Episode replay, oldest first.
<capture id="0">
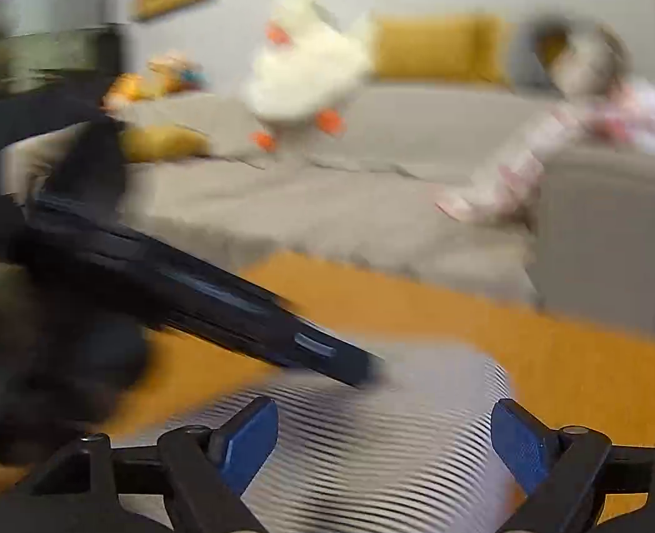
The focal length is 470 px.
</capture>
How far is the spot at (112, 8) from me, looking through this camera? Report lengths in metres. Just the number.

2.38

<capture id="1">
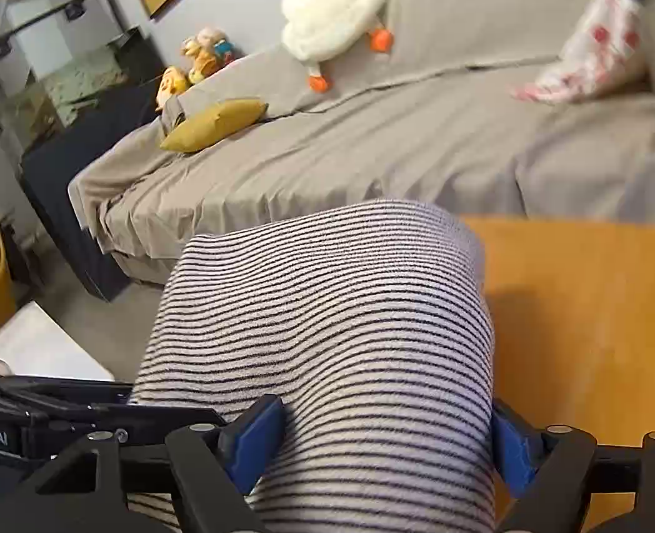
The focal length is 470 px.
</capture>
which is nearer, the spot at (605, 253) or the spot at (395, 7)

spot at (605, 253)

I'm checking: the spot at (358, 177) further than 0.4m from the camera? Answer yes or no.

Yes

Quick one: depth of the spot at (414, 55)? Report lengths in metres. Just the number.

1.16

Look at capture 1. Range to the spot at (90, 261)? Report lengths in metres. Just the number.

2.14

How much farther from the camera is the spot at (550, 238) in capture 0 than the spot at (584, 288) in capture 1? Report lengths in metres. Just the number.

0.42

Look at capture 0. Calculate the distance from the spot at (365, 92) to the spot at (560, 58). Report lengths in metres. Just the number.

0.61

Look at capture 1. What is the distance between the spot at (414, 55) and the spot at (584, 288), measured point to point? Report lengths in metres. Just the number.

1.13

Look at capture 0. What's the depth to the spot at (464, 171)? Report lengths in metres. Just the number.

1.26

